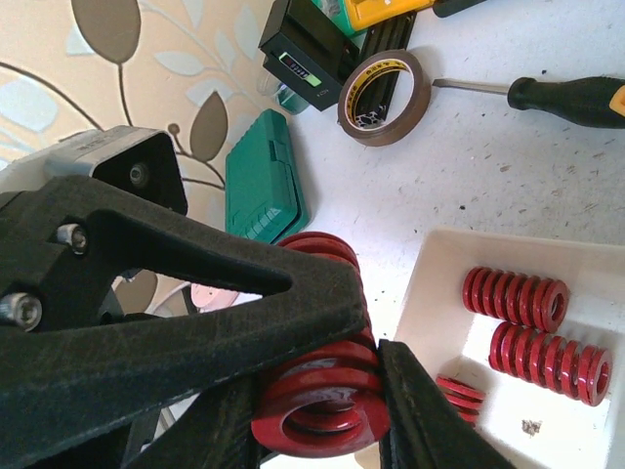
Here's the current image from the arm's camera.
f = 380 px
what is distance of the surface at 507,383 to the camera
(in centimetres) 22.7 centimetres
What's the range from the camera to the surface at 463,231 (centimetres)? 21.1 centimetres
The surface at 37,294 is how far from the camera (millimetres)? 71 millimetres
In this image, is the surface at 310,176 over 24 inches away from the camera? No
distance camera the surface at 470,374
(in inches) 9.7 inches
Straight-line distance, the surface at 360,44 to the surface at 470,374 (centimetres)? 42.7 centimetres
